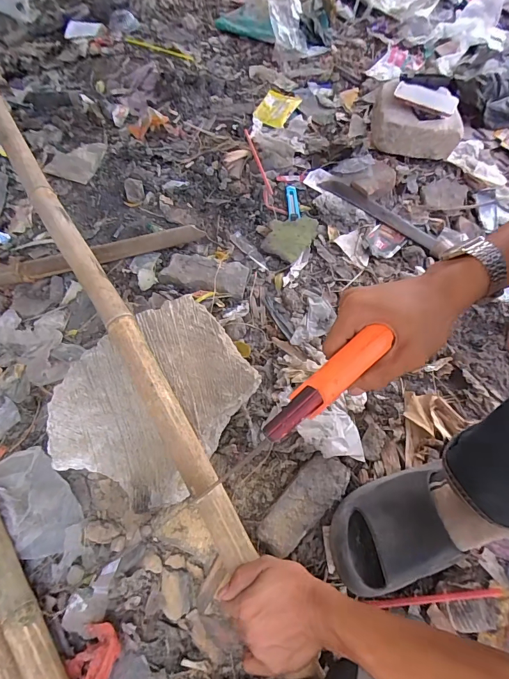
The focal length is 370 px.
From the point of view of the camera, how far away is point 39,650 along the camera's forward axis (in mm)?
444

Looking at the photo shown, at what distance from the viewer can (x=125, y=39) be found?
3.433 feet

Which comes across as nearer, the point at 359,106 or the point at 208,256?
the point at 208,256

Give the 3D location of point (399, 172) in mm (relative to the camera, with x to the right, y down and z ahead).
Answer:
(331, -380, 832)

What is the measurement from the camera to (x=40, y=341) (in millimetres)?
651

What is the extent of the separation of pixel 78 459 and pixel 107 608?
8.20 inches

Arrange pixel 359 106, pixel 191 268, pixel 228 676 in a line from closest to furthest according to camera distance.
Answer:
pixel 228 676 < pixel 191 268 < pixel 359 106

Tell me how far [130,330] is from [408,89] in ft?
2.603

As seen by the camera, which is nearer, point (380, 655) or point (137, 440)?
point (380, 655)

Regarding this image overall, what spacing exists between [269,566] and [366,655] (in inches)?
4.94

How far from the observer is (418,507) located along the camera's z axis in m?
0.464

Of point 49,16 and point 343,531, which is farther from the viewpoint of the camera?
point 49,16

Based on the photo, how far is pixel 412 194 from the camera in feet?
2.676

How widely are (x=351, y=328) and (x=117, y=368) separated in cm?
38.7

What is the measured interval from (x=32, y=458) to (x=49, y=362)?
0.528 feet

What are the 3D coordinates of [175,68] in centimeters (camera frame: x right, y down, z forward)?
(-21.1, -72.5, 98.0)

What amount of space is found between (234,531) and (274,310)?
1.223ft

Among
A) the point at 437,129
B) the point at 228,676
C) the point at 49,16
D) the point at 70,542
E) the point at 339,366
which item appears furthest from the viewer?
the point at 49,16

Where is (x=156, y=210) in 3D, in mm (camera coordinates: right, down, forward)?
(-212, -280, 792)

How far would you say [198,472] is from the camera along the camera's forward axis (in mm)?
466

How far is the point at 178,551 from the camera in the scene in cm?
51.6

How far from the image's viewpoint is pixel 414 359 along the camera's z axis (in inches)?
11.92

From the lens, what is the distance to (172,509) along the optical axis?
53.4 cm
